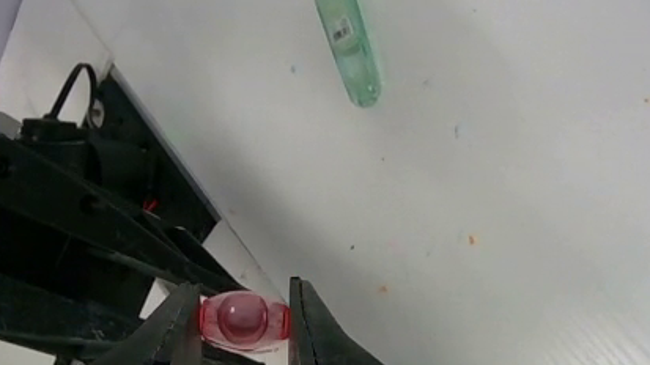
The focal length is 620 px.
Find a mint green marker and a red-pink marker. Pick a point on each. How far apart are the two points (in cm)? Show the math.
Mint green marker: pixel (337, 7), depth ≈ 40.3 cm
Red-pink marker: pixel (240, 321), depth ≈ 15.0 cm
Difference across the image ≈ 16.8 cm
Depth difference = 40.3 - 15.0 = 25.3 cm
Straight-line distance = √(difference across the image² + depth difference²) = √(16.8² + 25.3²) = 30.4 cm
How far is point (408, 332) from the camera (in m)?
0.40
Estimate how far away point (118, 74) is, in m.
0.59
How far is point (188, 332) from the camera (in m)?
0.11
